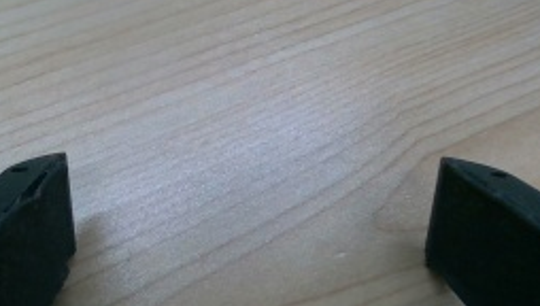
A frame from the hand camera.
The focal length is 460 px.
<question>How far back from the lens is point <60, 260>?
[a] 0.04 m
[b] 0.08 m
[c] 0.06 m
[d] 0.03 m</question>
<answer>[b]</answer>
<question>What's the depth of point <473, 3> in this frame?
[a] 0.08 m
[b] 0.15 m
[c] 0.04 m</question>
<answer>[b]</answer>
<question>Depth reading at point <428, 202>?
[a] 0.20 m
[b] 0.11 m</question>
<answer>[b]</answer>
